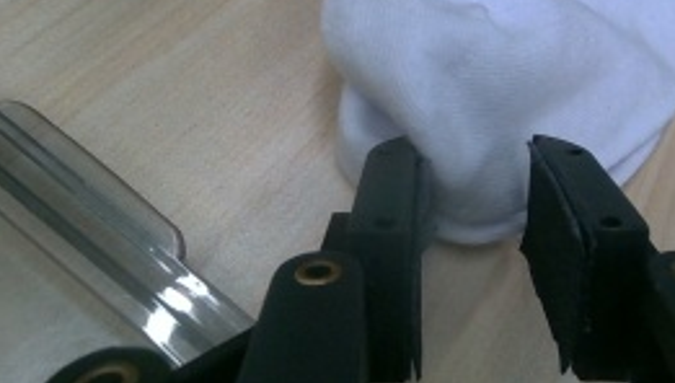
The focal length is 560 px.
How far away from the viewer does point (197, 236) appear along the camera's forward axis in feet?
0.355

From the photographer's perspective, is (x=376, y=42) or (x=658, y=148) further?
(x=658, y=148)

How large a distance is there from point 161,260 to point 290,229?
0.023m

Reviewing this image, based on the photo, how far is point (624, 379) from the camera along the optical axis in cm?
7.2

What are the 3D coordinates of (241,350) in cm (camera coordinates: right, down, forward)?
(-1.1, 1.8, 6.9)

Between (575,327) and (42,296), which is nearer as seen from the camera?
(575,327)

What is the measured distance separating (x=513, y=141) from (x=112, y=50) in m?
0.083

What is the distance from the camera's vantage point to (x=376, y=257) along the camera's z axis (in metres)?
0.071

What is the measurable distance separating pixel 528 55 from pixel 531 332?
0.175 ft

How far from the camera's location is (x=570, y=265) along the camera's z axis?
71 millimetres

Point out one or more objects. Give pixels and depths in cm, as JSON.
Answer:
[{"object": "white sock", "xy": [521, 3], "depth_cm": 9.5}]

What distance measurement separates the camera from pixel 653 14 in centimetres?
13.4

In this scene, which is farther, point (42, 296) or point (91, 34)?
point (91, 34)

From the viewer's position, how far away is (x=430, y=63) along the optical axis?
0.088m

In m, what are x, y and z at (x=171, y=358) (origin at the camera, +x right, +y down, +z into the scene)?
(-0.026, 0.027, 0.098)

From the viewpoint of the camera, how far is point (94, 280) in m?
0.101

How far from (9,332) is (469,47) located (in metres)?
0.085

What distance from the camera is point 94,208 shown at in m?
0.106
